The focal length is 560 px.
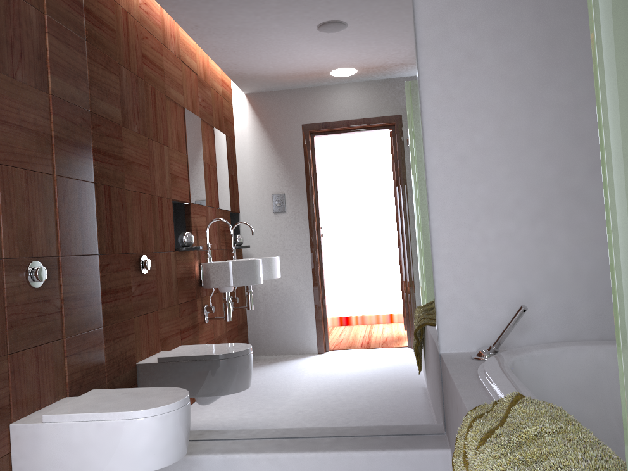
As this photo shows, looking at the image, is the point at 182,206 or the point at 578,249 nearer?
the point at 578,249

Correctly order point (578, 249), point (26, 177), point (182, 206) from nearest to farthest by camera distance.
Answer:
point (26, 177), point (578, 249), point (182, 206)

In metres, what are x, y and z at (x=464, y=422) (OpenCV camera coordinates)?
(0.38, 0.47, 1.41)

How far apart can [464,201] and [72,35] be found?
1.79 m

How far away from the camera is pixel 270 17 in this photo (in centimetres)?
239

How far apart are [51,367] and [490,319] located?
171 centimetres

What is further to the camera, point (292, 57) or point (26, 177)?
point (292, 57)

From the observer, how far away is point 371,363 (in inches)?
91.1

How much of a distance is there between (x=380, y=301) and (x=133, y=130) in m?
1.30

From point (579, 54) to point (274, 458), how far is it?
201 centimetres

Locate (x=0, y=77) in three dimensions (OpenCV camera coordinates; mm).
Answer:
(-1071, -539, 1914)

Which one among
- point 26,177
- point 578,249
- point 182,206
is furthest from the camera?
point 182,206

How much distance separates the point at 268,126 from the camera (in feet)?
7.81

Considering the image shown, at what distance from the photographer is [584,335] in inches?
87.7

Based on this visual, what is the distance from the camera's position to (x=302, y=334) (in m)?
2.35

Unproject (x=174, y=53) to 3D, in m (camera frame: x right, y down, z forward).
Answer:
(-0.61, -0.79, 2.44)

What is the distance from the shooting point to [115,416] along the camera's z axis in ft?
5.90

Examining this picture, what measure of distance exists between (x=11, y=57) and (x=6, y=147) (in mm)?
337

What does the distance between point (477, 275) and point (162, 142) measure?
1448 millimetres

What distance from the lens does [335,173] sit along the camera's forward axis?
2.34m

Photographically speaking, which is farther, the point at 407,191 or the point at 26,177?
the point at 407,191

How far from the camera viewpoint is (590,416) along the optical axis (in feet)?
6.63

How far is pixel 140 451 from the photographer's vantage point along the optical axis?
5.89ft
